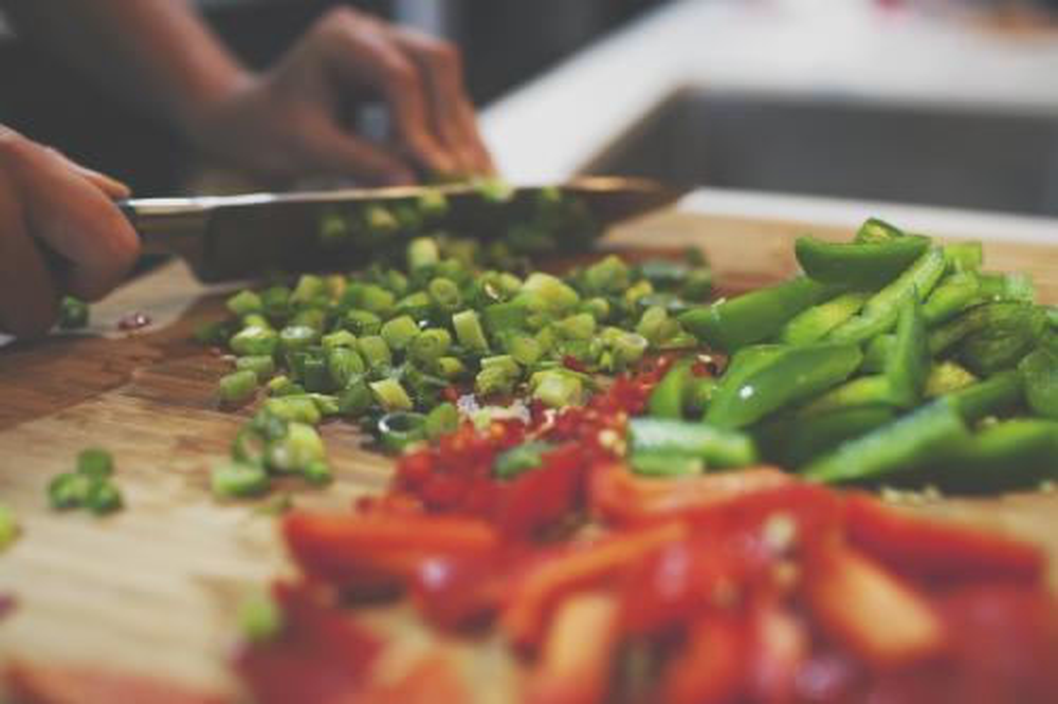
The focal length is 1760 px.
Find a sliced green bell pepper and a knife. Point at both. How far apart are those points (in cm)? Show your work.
Sliced green bell pepper: pixel (894, 447), depth ≈ 47.6 cm
Knife: pixel (299, 223), depth ≈ 61.0 cm
Difference across the image ≈ 19.2 cm
Depth difference = 61.0 - 47.6 = 13.4 cm
Straight-line distance = sqrt(difference across the image^2 + depth difference^2) = sqrt(19.2^2 + 13.4^2) = 23.4 cm
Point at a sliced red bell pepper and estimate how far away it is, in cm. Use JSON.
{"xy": [379, 546], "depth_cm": 43.9}
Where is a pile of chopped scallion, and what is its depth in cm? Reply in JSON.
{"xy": [434, 337], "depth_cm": 54.6}
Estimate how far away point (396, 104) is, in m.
0.68
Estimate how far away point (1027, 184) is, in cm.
88.5
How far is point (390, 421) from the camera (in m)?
0.51
